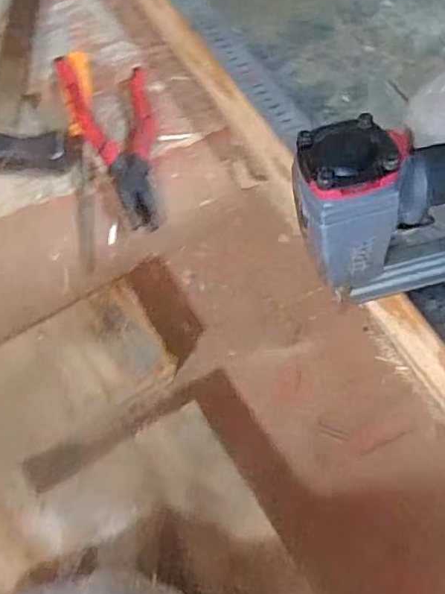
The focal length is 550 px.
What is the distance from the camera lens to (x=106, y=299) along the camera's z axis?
1.403 feet

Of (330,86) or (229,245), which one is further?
(330,86)

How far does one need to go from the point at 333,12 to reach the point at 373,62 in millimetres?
268

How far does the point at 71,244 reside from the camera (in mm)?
478

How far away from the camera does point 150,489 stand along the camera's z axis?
14.70 inches

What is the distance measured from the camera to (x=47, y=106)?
555 mm

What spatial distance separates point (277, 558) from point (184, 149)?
14.26 inches

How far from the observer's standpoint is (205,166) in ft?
1.742

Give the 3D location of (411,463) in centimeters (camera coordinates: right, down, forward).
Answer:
(14.2, 12.5, 43.4)

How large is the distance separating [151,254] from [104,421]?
0.507 feet

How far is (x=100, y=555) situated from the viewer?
1.149ft

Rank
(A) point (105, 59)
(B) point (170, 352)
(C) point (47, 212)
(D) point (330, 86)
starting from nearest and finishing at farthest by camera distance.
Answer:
(B) point (170, 352), (C) point (47, 212), (A) point (105, 59), (D) point (330, 86)

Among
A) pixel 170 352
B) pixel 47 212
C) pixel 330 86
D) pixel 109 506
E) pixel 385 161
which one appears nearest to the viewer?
pixel 385 161

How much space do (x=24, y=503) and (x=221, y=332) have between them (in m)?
0.189

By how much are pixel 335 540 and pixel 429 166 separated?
264mm

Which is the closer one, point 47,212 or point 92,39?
point 47,212

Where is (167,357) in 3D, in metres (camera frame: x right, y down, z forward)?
(-0.042, 0.045, 0.421)

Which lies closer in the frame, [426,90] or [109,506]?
[426,90]

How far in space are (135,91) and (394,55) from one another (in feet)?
4.654

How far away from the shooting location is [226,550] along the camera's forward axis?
1.192 feet

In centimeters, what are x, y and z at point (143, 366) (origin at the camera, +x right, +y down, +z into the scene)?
(-5.9, 5.1, 41.2)

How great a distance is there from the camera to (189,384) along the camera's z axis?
41.6cm

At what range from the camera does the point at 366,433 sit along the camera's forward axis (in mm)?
438
